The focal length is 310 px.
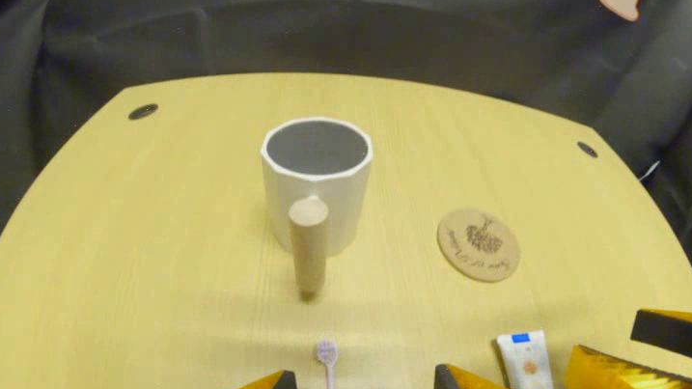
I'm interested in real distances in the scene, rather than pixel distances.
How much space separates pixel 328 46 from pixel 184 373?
0.623 m

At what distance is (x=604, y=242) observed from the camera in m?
0.339

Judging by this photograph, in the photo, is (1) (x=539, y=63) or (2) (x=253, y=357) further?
(1) (x=539, y=63)

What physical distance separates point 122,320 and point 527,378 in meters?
0.369

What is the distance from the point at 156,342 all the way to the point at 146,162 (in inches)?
11.22

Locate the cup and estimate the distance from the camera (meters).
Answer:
(317, 183), 0.212 meters

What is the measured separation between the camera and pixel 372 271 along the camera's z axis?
272 mm

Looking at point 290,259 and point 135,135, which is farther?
point 135,135

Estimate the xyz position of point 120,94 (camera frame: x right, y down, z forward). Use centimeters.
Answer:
(-53.6, -30.6, 56.2)

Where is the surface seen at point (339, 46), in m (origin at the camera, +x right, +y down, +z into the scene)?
(-0.016, -0.338, 0.553)

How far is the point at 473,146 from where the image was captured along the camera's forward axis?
0.459m

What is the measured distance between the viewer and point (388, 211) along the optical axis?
0.331 metres

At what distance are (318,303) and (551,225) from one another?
0.326m

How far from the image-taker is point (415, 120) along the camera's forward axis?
49.1 cm

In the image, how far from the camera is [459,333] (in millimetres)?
229

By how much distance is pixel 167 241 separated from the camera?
0.899ft

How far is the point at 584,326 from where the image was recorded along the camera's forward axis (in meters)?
0.235
